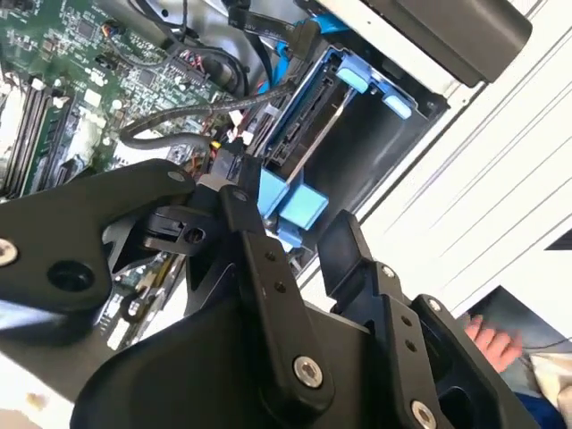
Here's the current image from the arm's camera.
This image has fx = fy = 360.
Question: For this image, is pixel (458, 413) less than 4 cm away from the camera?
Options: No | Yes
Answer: No

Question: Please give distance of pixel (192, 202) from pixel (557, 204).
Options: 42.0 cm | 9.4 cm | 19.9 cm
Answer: 42.0 cm

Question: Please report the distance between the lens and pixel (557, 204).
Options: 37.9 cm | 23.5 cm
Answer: 37.9 cm

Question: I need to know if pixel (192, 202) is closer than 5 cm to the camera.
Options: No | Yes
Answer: No

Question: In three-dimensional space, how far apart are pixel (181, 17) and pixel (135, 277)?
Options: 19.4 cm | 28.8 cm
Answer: 28.8 cm

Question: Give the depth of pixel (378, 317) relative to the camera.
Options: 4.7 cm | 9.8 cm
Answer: 9.8 cm

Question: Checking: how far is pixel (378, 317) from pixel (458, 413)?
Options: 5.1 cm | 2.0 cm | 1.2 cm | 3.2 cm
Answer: 3.2 cm

